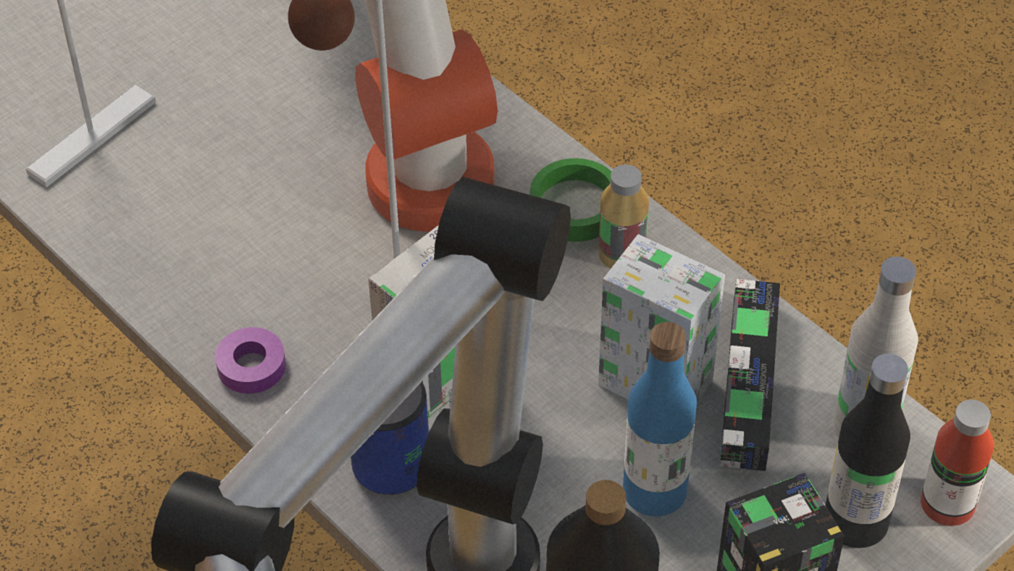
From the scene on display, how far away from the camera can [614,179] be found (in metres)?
2.01

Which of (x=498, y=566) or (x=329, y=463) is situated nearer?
(x=329, y=463)

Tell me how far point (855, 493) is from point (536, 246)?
0.44m

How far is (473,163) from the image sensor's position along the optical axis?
2.14m

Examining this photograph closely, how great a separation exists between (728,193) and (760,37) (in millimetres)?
369

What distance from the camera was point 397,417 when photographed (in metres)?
1.84

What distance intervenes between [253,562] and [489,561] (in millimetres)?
312

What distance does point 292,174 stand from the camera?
217.8 cm

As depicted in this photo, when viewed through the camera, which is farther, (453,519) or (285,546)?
(453,519)

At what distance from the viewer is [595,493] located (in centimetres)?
154.8

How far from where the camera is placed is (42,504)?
116.10 inches

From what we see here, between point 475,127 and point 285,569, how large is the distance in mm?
1027

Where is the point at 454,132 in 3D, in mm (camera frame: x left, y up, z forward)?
(52, 152, 2046)

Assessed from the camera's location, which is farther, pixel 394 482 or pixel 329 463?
pixel 394 482

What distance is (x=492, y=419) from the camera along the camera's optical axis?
5.479 ft

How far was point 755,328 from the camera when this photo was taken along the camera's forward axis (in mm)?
1994

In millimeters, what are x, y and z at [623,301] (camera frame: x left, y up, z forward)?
(-106, -15, 1881)
